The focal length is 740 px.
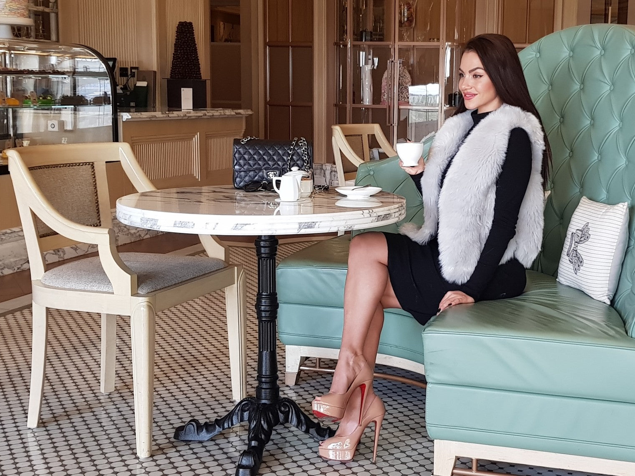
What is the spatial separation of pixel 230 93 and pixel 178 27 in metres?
3.11

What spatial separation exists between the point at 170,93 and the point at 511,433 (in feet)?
17.5

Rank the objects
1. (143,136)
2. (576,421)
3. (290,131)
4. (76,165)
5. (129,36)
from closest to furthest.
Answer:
(576,421)
(76,165)
(143,136)
(129,36)
(290,131)

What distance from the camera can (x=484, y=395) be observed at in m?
2.07

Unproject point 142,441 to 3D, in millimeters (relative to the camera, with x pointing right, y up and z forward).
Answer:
(-541, -628, 2293)

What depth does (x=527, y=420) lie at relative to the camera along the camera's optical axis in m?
2.05

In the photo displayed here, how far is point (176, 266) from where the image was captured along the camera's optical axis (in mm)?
2560

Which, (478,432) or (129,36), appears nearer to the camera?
(478,432)

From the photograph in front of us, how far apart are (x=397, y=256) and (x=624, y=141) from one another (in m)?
0.95

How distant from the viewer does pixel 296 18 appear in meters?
8.13

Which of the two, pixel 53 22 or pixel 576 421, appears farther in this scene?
pixel 53 22

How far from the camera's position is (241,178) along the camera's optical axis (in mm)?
2587

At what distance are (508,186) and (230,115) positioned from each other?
15.9 feet

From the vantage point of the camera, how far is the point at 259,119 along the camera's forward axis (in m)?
8.47

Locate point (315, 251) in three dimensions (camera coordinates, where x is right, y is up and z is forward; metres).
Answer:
(-0.01, -0.05, 3.04)

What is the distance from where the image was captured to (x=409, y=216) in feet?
10.6

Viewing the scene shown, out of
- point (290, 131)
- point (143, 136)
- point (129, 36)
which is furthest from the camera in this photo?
point (290, 131)

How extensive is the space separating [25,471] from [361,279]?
1.16 metres

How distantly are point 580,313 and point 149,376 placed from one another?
1315mm

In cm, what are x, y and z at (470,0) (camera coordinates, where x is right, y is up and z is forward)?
(154, 239, 748)

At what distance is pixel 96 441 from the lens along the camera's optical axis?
7.94 feet

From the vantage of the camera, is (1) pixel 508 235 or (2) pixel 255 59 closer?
(1) pixel 508 235

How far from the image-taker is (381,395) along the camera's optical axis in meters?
2.84
